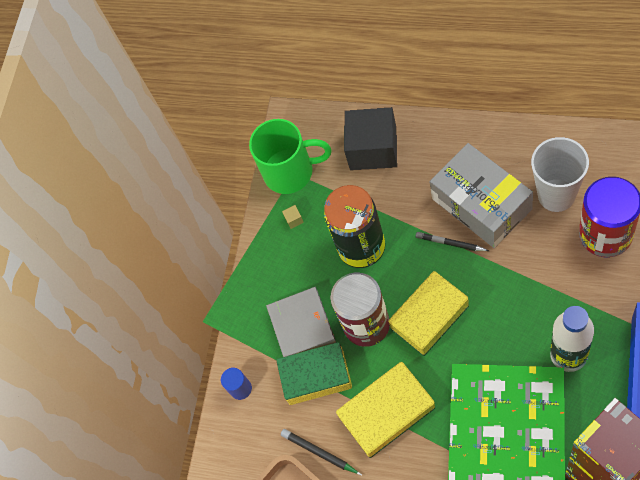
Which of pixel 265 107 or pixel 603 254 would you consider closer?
pixel 603 254

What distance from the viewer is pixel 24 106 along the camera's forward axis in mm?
1311

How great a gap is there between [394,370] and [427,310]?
0.308 feet

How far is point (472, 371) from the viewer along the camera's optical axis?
1379 millimetres

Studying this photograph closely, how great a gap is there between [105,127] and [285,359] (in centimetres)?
45.4

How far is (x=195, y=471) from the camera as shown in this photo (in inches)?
55.37

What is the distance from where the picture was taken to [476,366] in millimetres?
1381

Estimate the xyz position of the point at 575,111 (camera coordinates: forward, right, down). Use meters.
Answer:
(2.203, 0.546, -0.275)

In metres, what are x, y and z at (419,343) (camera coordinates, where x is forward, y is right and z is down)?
(1.388, 0.134, 0.139)

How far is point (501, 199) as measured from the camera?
1.426 meters

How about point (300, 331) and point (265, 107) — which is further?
point (265, 107)

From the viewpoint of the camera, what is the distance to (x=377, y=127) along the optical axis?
1.500 m

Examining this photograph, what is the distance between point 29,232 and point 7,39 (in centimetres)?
133.8

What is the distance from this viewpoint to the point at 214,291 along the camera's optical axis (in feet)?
6.996

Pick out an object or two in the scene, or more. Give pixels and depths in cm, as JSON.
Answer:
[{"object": "bottle", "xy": [571, 339], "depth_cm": 127.0}, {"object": "pen", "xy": [449, 242], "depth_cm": 146.7}]

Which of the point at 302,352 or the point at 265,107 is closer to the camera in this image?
the point at 302,352

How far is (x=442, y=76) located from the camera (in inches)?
90.25

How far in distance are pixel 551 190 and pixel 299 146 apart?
14.09 inches
